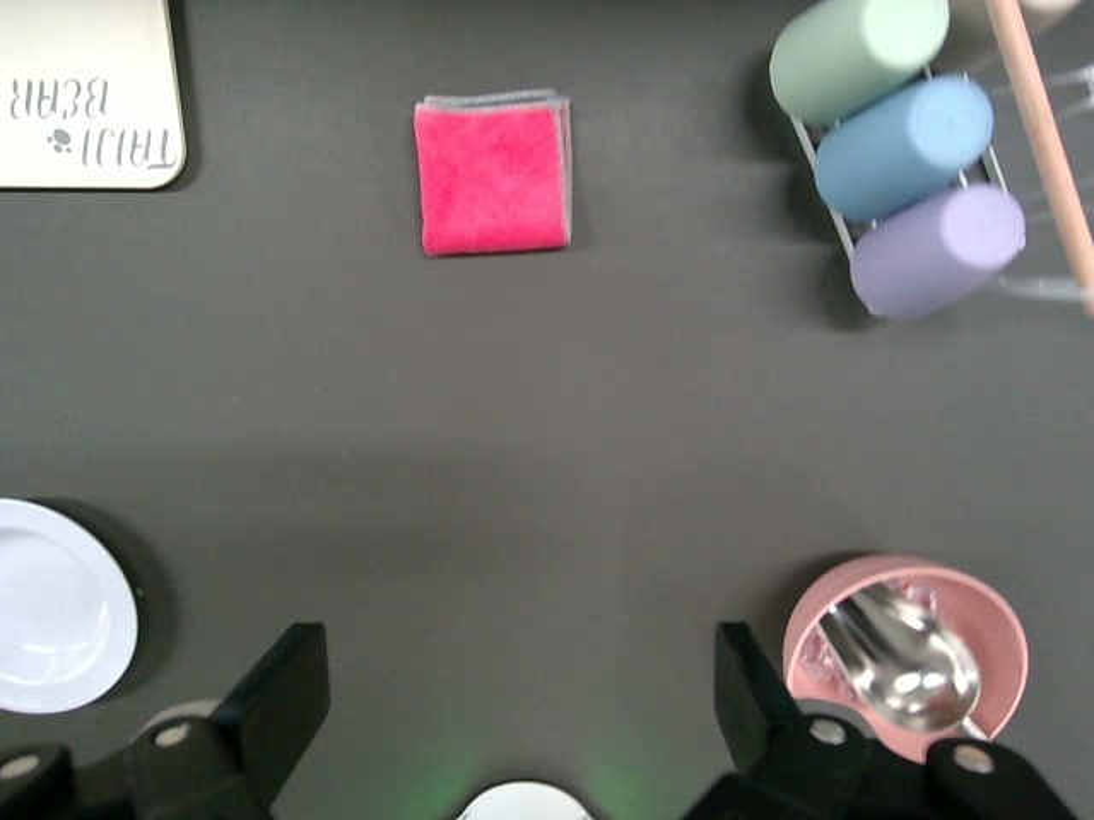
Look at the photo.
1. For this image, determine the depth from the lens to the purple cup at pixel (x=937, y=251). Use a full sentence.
The purple cup at pixel (x=937, y=251) lies at roughly 41.3 centimetres from the camera.
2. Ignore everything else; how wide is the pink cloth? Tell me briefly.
The true width of the pink cloth is 11.8 centimetres.
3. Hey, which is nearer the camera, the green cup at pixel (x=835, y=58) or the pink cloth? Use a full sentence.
Between the green cup at pixel (x=835, y=58) and the pink cloth, the one closer to the camera is the green cup.
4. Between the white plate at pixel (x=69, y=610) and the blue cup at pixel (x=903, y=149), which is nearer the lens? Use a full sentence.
Between the blue cup at pixel (x=903, y=149) and the white plate at pixel (x=69, y=610), the one that comes first in depth is the blue cup.
